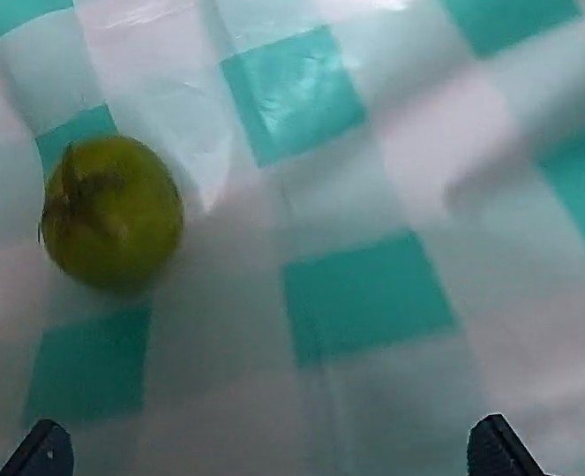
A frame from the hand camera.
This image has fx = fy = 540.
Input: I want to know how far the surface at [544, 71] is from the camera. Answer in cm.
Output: Estimated at 20.7 cm.
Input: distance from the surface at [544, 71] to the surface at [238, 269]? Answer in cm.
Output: 15.7 cm or so.
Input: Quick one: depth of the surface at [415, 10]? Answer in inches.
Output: The depth is 9.7 in.
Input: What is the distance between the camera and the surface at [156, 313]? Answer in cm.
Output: The depth is 21.9 cm.
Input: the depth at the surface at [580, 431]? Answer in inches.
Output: Maybe 5.2 in.
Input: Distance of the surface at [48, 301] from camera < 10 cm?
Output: No
